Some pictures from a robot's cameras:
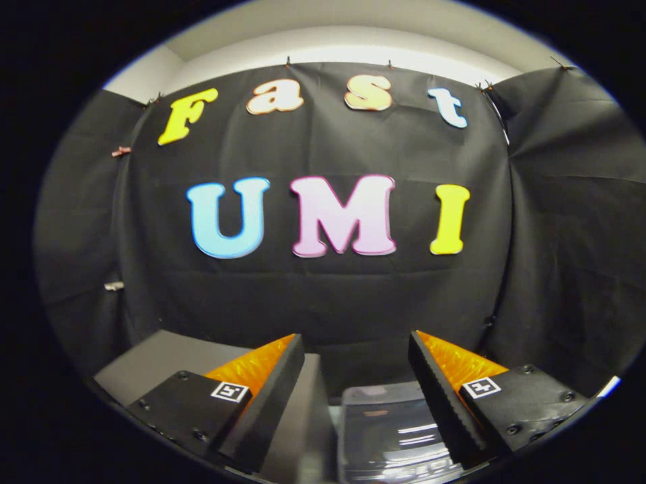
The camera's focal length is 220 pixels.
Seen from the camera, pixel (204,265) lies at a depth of 72 centimeters.
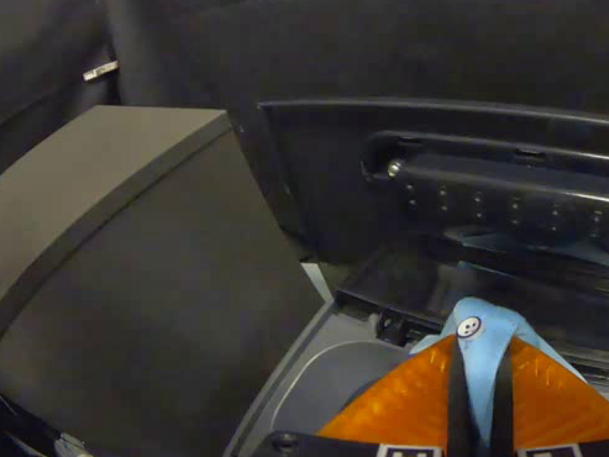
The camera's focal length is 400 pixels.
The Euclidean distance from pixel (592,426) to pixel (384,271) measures 24 centimeters.
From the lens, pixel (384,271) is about 30 centimeters away.
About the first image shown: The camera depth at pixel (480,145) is 72 centimeters.
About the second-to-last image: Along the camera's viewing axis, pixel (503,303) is 76 centimeters out.
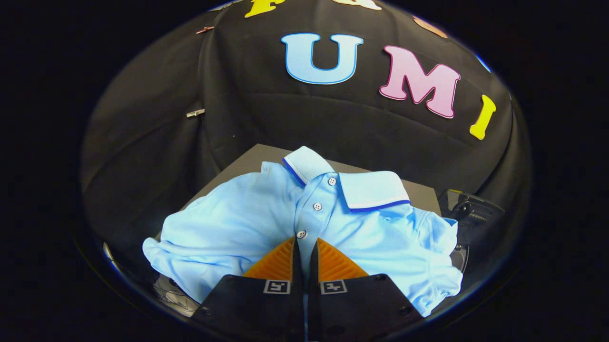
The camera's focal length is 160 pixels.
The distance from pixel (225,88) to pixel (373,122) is 70 centimeters.
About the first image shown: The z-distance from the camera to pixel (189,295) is 72 centimeters.
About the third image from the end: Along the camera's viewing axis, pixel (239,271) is 73 centimeters out.
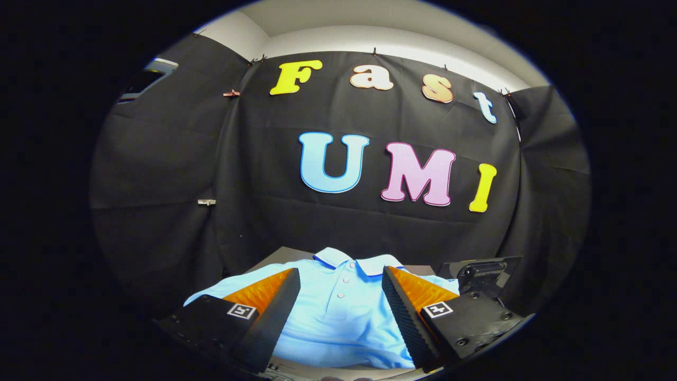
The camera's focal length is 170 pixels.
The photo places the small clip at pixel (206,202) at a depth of 64 centimeters.
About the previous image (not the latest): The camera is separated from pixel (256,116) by 65 centimeters.
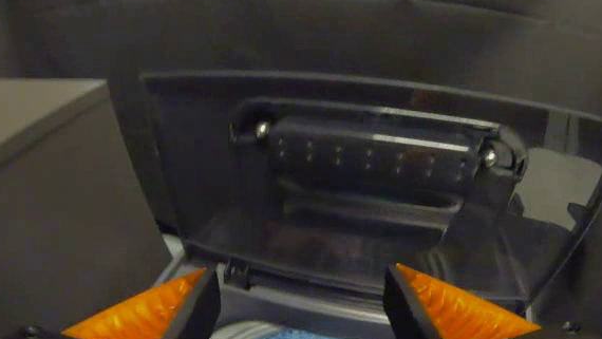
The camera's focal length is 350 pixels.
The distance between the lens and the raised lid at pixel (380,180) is 21 centimeters.
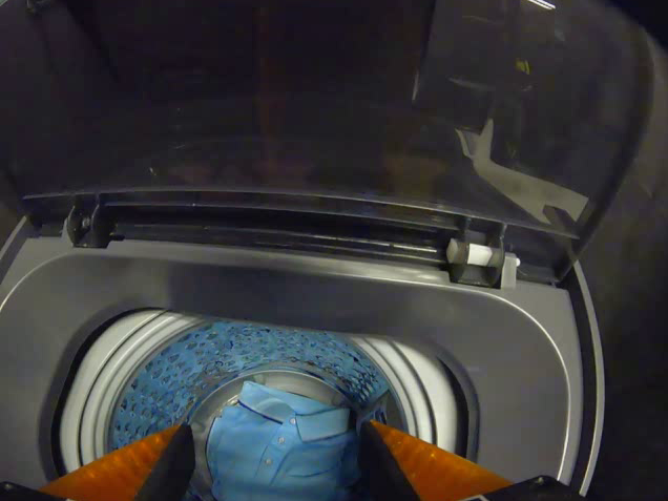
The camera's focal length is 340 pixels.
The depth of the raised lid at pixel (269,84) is 13 centimeters.
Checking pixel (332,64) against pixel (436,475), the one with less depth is pixel (436,475).
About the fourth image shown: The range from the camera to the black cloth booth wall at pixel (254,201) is 76 centimeters.
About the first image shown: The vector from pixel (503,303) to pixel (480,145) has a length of 88 centimeters.
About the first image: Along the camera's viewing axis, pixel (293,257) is 74 centimeters out.
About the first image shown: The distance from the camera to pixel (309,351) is 76 centimeters.
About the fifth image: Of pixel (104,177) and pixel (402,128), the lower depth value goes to pixel (402,128).
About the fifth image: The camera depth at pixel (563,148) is 18 centimeters.
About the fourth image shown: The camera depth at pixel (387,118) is 72 centimeters.
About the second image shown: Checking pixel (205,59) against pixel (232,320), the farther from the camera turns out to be pixel (205,59).
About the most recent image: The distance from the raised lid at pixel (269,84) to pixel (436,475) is 18 centimeters.
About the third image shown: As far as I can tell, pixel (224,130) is 69 centimeters from the camera.
